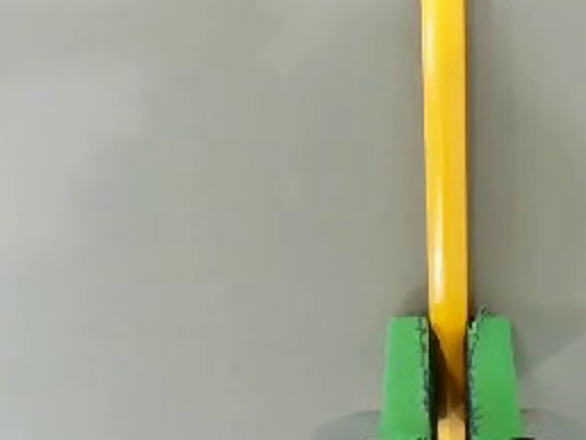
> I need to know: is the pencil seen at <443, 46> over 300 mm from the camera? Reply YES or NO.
NO
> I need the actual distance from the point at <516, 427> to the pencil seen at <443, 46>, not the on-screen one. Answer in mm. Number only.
61
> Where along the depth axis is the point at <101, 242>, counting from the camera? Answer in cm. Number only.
16.0
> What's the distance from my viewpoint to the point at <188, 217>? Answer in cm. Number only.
15.5
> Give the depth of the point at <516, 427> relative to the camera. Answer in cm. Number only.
11.5
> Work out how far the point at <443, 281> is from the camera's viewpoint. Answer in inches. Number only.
5.7
